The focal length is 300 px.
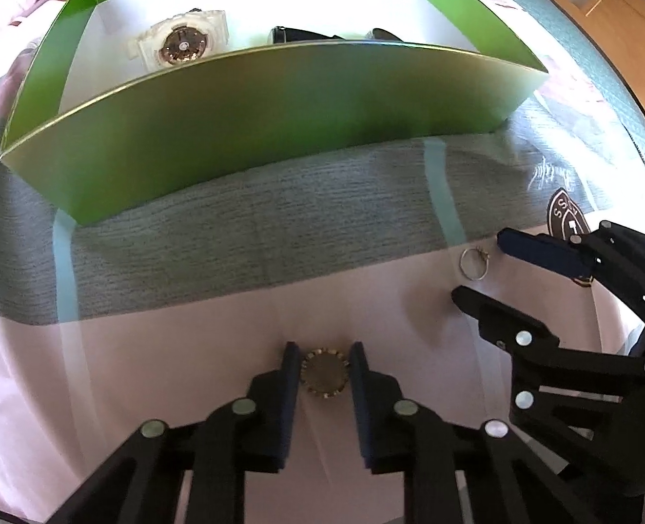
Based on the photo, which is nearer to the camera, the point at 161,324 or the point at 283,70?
the point at 283,70

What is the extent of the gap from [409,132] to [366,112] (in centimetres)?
4.3

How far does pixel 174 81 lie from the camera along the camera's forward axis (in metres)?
0.07

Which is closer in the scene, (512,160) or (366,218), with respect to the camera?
(366,218)

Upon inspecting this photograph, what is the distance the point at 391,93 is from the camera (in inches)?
4.63

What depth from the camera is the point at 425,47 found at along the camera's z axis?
0.09m

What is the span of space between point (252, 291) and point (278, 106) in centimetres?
7.8

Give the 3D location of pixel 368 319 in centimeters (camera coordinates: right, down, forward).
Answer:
(2.1, 2.6, 13.5)

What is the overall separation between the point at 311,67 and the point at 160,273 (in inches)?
4.16

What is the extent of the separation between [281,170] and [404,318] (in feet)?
0.31

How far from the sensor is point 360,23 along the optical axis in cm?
19.7

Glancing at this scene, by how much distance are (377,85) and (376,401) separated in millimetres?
120

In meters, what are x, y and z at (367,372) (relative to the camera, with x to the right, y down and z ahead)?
(0.016, 0.038, 0.098)

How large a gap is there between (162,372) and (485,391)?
0.16 meters

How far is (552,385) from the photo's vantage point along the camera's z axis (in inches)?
3.33

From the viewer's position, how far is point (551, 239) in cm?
12.7

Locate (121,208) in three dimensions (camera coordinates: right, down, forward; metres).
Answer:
(-0.098, -0.027, 0.121)

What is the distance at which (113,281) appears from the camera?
0.381 feet

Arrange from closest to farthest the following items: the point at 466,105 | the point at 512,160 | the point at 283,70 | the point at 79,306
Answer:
1. the point at 283,70
2. the point at 79,306
3. the point at 466,105
4. the point at 512,160

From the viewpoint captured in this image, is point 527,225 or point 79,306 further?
point 527,225

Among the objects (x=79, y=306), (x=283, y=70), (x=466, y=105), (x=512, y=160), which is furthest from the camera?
(x=512, y=160)

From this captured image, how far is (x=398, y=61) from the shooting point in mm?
97

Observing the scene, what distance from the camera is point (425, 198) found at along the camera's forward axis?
0.16m
